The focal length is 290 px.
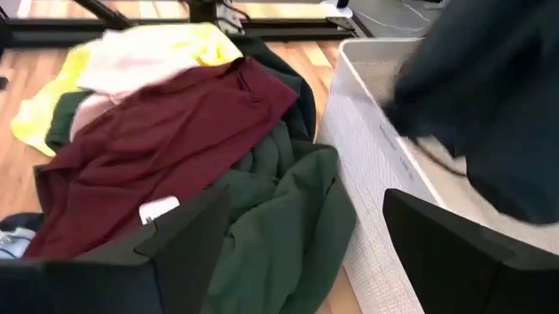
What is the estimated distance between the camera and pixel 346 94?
11.78 inches

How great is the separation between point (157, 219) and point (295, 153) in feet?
0.927

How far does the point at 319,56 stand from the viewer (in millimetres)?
672

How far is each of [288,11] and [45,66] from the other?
56.7 cm

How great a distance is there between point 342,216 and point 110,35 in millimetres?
372

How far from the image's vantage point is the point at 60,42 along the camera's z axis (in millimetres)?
546

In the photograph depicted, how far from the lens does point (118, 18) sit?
0.532 meters

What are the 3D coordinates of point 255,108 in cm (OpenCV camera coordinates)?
(-2.5, -5.3, 31.4)

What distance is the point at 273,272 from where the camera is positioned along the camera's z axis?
261 millimetres

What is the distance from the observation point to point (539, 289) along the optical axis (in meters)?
0.050

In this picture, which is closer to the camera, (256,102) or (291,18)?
(256,102)

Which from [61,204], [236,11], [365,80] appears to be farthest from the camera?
[236,11]

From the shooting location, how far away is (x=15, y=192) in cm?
37.4

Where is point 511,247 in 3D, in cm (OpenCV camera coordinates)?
(5.0, 2.0, 6.2)

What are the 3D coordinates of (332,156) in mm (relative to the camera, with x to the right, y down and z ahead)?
(61, -1, 333)

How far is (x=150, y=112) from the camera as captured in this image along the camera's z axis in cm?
28.2

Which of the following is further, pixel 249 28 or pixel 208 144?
pixel 249 28

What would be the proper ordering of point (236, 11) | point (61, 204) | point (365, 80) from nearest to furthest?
1. point (61, 204)
2. point (365, 80)
3. point (236, 11)

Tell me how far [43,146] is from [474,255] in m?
0.529

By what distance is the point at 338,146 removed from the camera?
0.334 metres

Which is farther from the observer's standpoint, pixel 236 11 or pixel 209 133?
pixel 236 11

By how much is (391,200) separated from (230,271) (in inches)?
6.72

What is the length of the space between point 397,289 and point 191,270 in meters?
0.261
